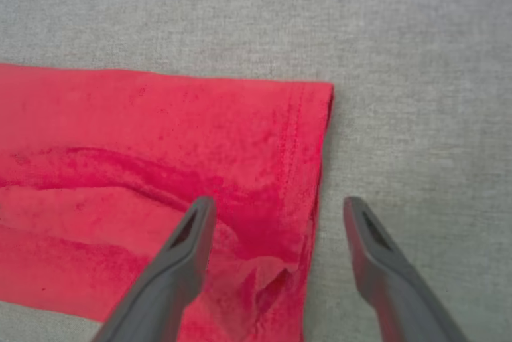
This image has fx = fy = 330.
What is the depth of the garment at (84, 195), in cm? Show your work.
Real size ~ 12.9 cm
Opposite edges: (77, 314), (92, 71)
Size in pixels = sqrt((92 - 77)**2 + (314 - 71)**2) = 243 px
Depth = focal length * real size / size in pixels = 330 * 12.9 / 243 = 17.5 cm
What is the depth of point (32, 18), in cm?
19.2
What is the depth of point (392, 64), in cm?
13.9
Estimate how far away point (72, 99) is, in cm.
16.9
